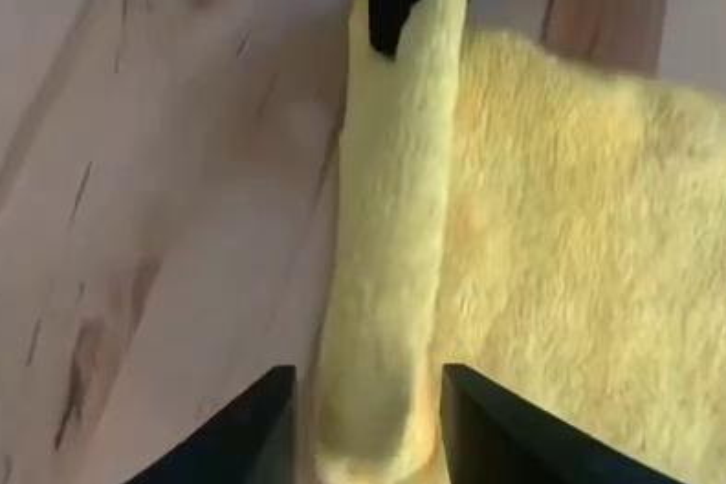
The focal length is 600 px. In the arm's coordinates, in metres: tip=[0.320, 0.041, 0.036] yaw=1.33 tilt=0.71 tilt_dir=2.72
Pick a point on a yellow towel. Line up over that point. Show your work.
Yellow towel: at (605, 246)
Going straight down, the gripper lands at: (329, 416)
Gap right in the picture ~ 0.087 m
Gap up in the picture ~ 0.052 m
Picture right, in the arm's axes = (cos(yaw), sin(yaw)) = (cos(1.33), sin(1.33)) = (0.238, 0.971)
Picture up, in the arm's axes = (-sin(yaw), cos(yaw)) = (-0.971, 0.238)
Move = gap right * picture right + gap up * picture up = 0.087 * (0.238, 0.971) + 0.052 * (-0.971, 0.238) = (-0.030, 0.097) m
Target = tip + move = (0.320, 0.041) + (-0.030, 0.097) = (0.290, 0.138) m
Length of the move = sqrt((-0.030)**2 + 0.097**2) = 0.102 m
Already lined up (within 0.02 m)? 0.102 >= 0.02, so no
